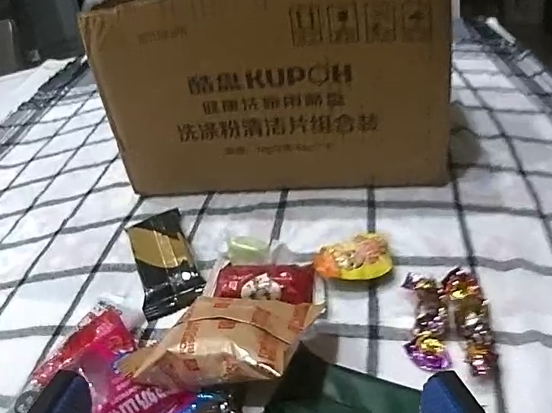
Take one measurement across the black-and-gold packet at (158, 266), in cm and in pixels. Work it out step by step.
Physical size ≈ 3.6 cm
Opposite edges: (138, 274), (193, 253)
Size in pixels = √((193 - 138)² + (274 - 253)²) = 59 px
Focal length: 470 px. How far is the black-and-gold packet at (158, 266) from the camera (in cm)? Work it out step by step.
Distance = focal length × physical size / size in pixels = 470 × 3.6 / 59 = 28.7 cm
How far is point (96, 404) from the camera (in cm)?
19.6
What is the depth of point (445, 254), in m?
0.264
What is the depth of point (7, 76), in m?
0.831
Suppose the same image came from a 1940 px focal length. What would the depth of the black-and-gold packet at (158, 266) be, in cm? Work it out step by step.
Distance = focal length × physical size / size in pixels = 1940 × 3.6 / 59 = 118.4 cm
